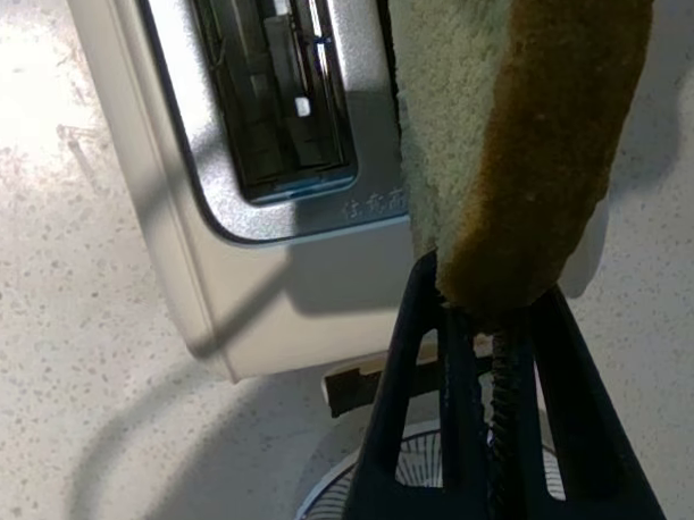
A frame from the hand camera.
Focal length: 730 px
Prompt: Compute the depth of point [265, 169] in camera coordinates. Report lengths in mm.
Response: 191 millimetres

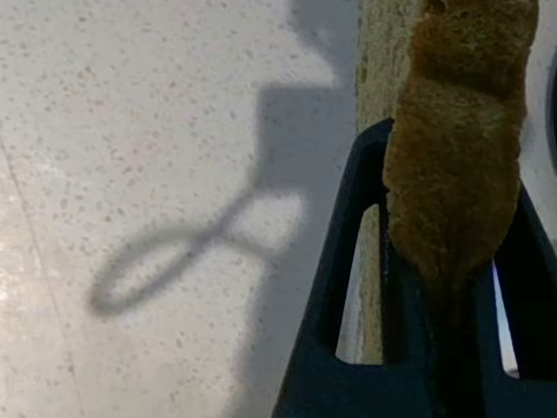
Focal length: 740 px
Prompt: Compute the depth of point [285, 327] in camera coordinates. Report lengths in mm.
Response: 461 millimetres

